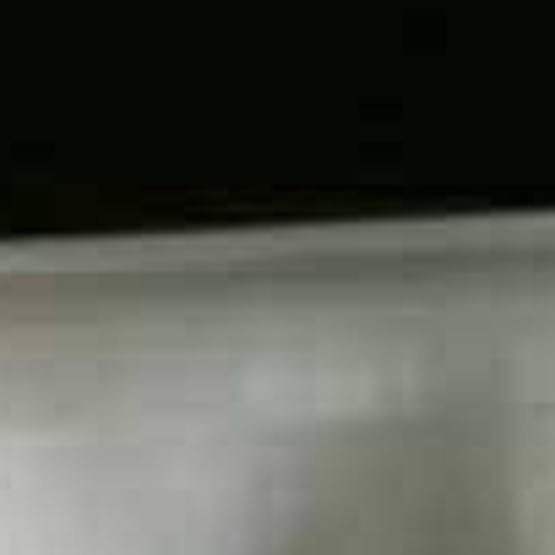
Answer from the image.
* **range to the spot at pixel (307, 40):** 127 mm.
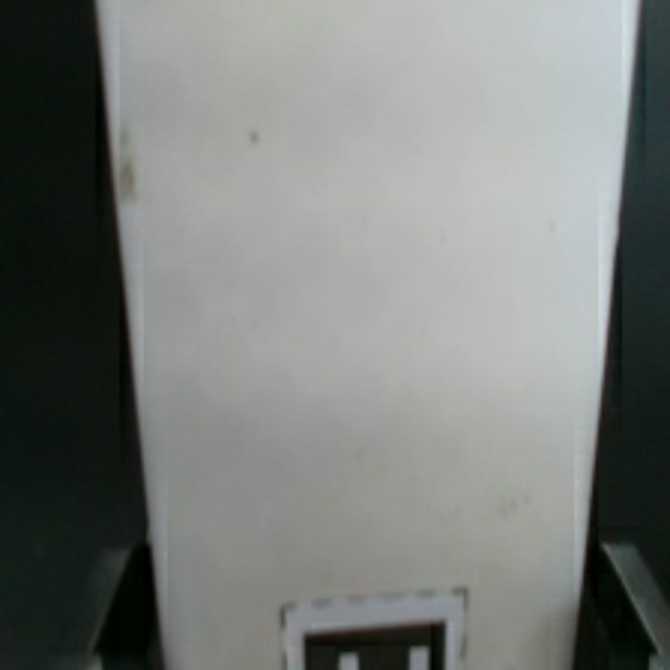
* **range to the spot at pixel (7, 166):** 201 mm.
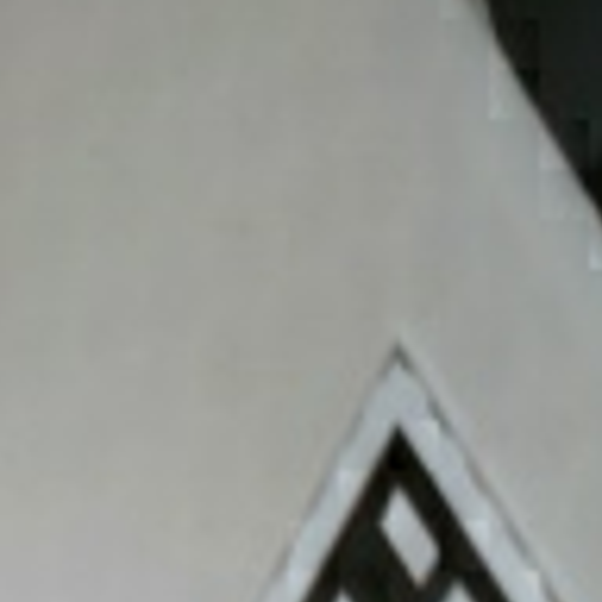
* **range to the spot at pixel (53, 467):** 89 mm.
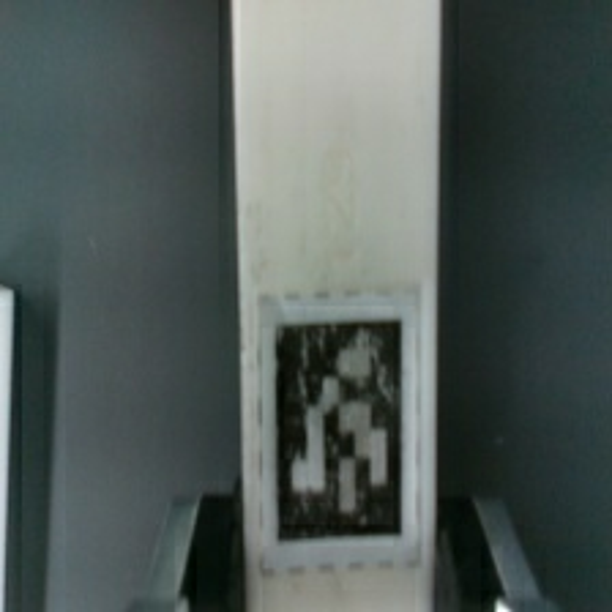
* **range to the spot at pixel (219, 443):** 173 mm.
